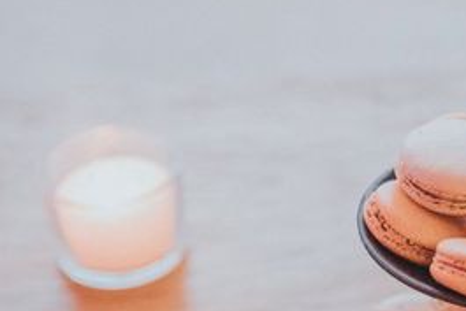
Determine whether the glass votive holder near [115, 208] is wider than 4 in. Yes or no? Answer: No.
camera to the glass votive holder near [115, 208] distance pls
Reply in plain English. Answer: It's about 35.5 in away.
